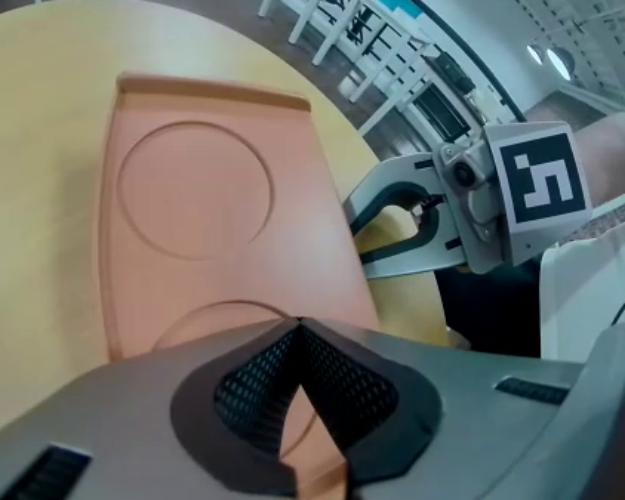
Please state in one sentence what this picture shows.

The picture shows a flat, salmon-coloured object with circular outlines on a light yellow table, with one gripper in the foreground and another at the object's right side.

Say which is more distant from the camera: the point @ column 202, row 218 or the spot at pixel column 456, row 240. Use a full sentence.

Between the point @ column 202, row 218 and the spot at pixel column 456, row 240, the object deeper in the scene is the spot at pixel column 456, row 240.

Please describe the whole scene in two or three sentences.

A flat, orange-pink object with a raised rim and circular outlines rests on a yellowish table with a curved edge. A grey gripper with dark, textured fingers fills the bottom of the view, while a second gripper bearing a black-and-white square marker is at the right. In the background there are white furniture legs, assorted equipment and a bright ceiling with lights.

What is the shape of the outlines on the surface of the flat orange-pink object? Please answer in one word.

Circular

